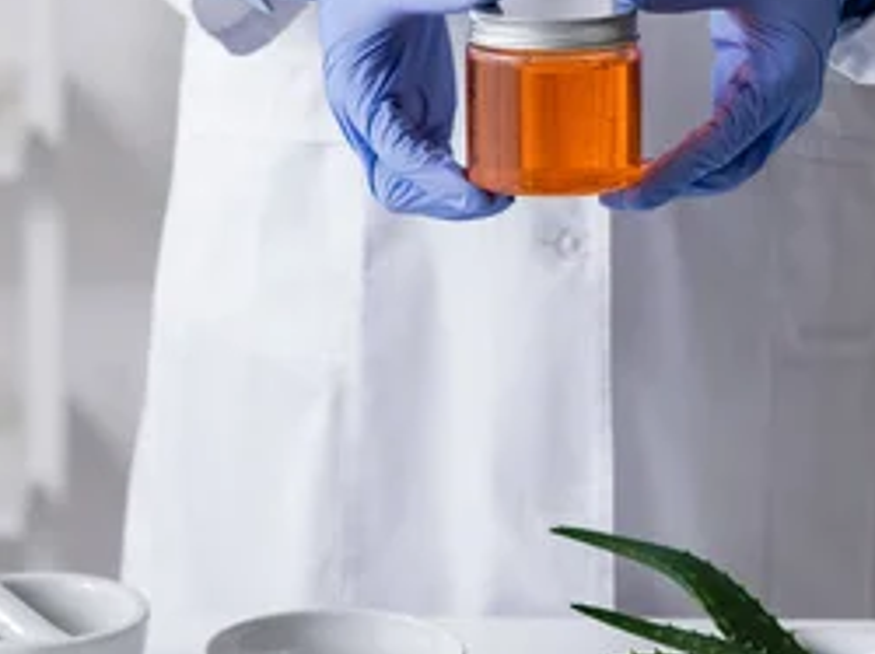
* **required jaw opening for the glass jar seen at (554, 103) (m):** 0.07
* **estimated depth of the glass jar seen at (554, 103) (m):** 1.94
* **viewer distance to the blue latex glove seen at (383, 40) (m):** 2.15
